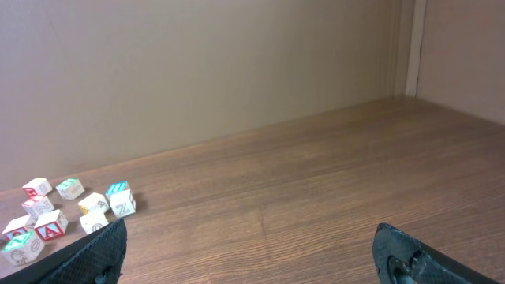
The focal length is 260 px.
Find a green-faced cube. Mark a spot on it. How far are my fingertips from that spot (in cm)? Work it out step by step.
Where the fingertips would meet: at (249, 235), depth ≈ 9.5 cm
Green-faced cube: at (71, 188), depth ≈ 49.2 cm
Forward = object depth - fingertip depth = 49.2 - 9.5 = 39.7 cm
Right of the fingertips ≈ -34.7 cm
Down from the fingertips ≈ 5.8 cm
Distance = sqrt(forward^2 + right^2 + down^2) = sqrt(39.7^2 + (-34.7)^2 + 5.8^2) = 53.0 cm
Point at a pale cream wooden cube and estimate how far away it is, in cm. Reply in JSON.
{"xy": [21, 225], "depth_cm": 39.6}
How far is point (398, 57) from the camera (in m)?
0.671
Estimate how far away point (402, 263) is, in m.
0.077
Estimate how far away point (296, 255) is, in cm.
29.8
